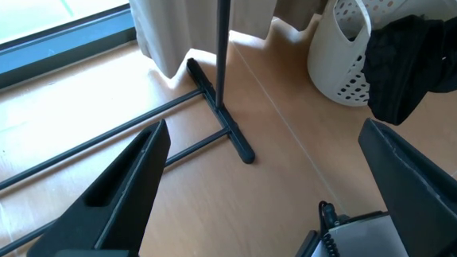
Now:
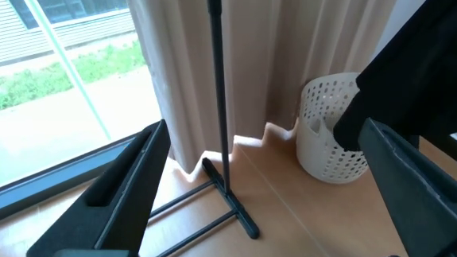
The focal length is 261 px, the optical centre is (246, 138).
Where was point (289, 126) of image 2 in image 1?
[302, 25]
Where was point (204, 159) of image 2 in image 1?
[190, 60]
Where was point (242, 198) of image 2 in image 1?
[237, 115]
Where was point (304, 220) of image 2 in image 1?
[308, 146]
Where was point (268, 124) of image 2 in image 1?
[274, 19]
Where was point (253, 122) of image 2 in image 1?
[258, 16]
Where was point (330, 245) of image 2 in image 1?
[333, 176]
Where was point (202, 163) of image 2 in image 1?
[186, 65]
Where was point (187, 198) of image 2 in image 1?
[169, 109]
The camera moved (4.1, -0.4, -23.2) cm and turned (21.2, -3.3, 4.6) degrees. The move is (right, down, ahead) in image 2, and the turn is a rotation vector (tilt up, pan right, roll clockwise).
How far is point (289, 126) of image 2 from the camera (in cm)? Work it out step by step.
In image 1: (302, 25)
Lens distortion: small
Without the rotation = (302, 25) rotated by (-21.2, 3.3, -4.6) degrees = (308, 123)
Shift in x = 308 − 289 = 19 px
Pixels from centre = 308 − 246 = 62 px
Depth = (focal length × move right − pixels from centre × move ahead) / shift = (261 × 4.1 − 62 × (-23.2)) / 19 = (1070.1 − (-1438.4)) / 19 = 2508.5 / 19 = 132.0 cm
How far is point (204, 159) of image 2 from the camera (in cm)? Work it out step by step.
In image 1: (190, 60)
Lens distortion: small
Without the rotation = (190, 60) rotated by (-21.2, 3.3, -4.6) degrees = (205, 163)
Shift in y = 163 − 159 = 4 px, too small to triangulate
Depth by eye ≈ 119.8 cm
